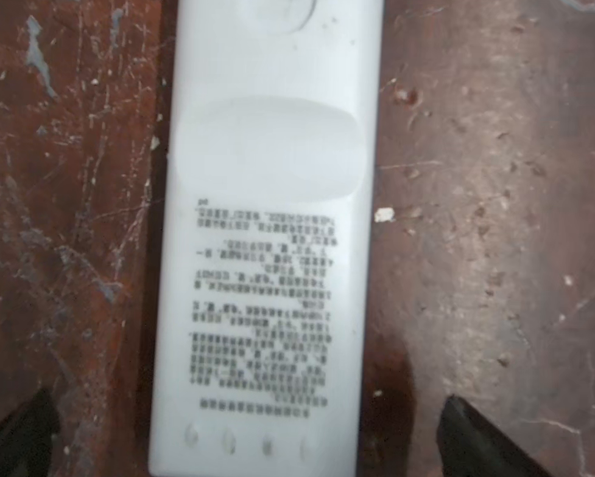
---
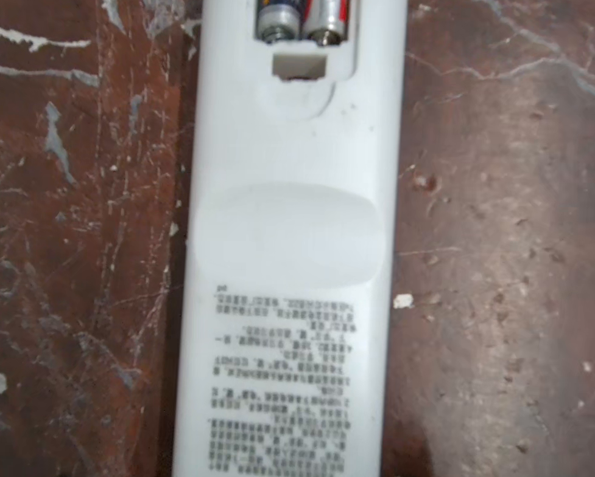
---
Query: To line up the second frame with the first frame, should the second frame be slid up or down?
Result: Up
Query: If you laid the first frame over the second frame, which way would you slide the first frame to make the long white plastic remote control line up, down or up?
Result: Down
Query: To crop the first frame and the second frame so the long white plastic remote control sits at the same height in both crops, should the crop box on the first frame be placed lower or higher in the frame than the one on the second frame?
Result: Higher
